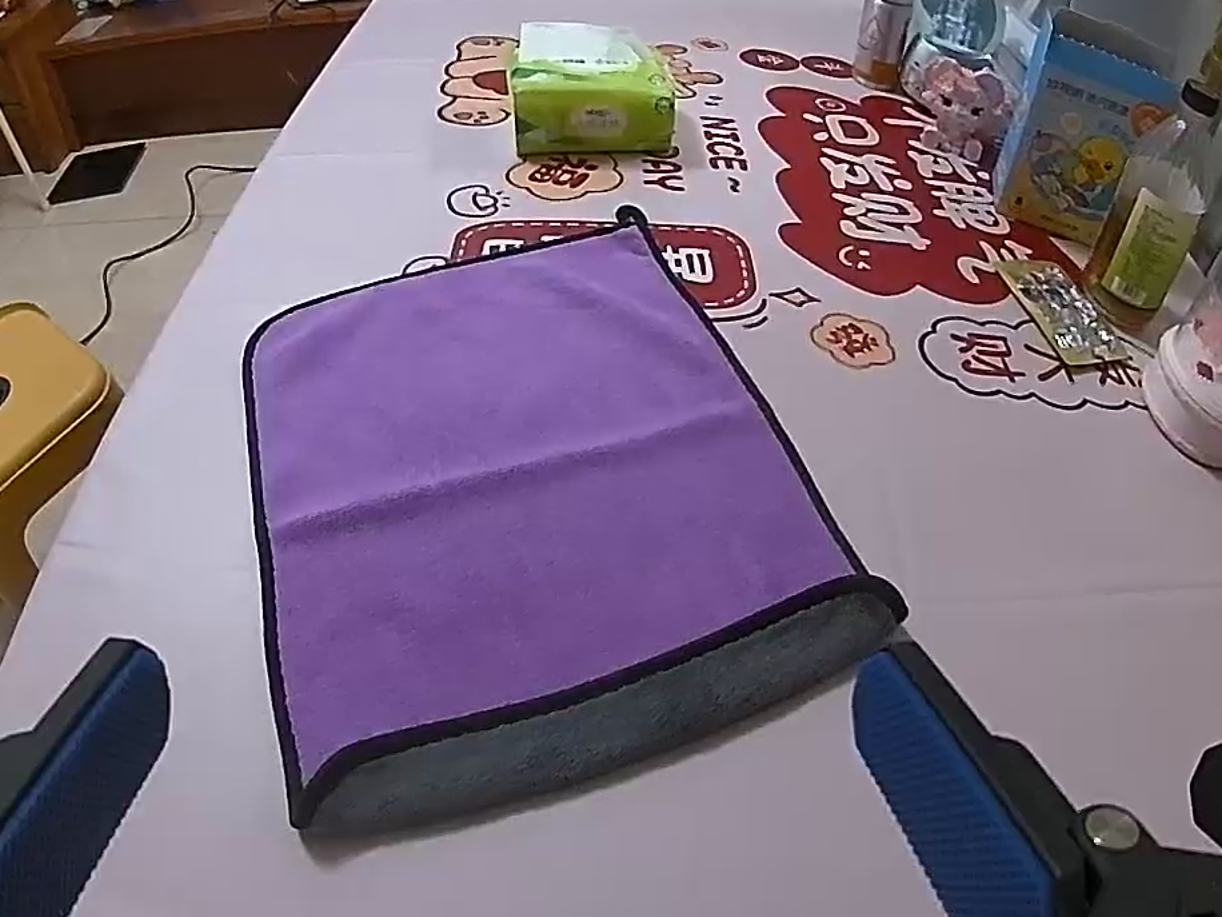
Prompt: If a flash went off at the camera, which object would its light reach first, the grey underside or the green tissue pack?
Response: the grey underside

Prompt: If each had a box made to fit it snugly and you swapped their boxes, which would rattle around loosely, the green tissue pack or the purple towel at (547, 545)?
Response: the green tissue pack

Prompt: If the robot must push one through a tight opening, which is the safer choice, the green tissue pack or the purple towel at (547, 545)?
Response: the green tissue pack

